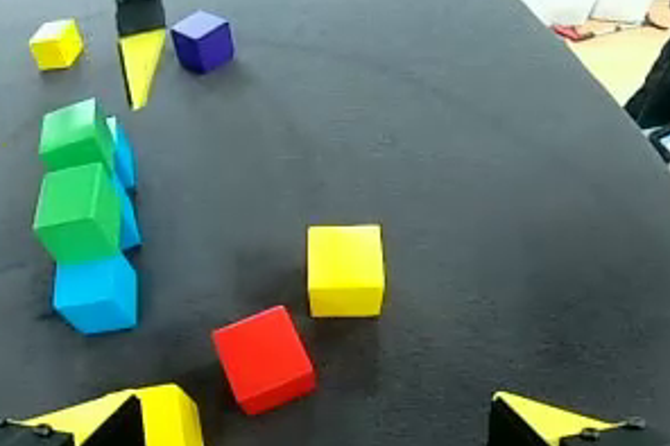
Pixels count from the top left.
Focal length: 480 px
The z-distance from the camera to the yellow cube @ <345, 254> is 194 millimeters.
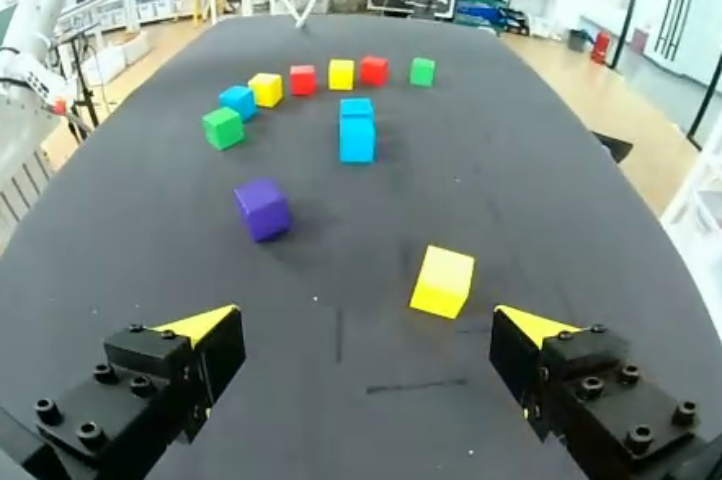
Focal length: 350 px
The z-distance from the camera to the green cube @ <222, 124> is 302 millimeters.
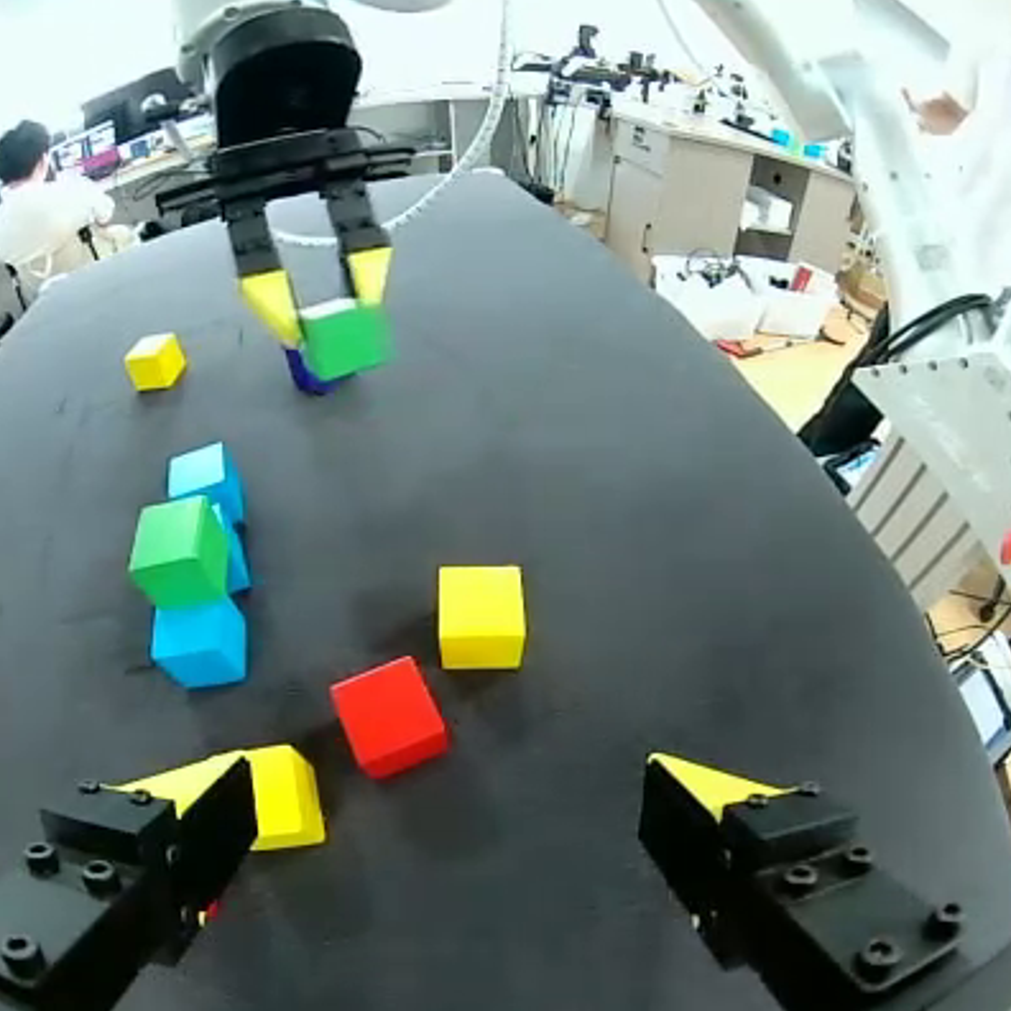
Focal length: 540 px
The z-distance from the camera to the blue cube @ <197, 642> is 186 millimeters.
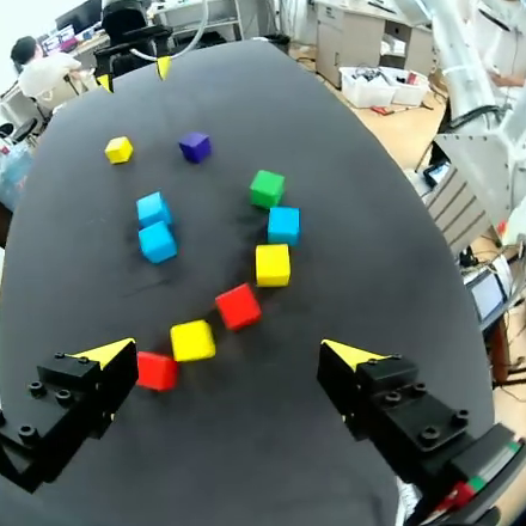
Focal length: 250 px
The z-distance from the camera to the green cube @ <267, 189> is 267 millimeters.
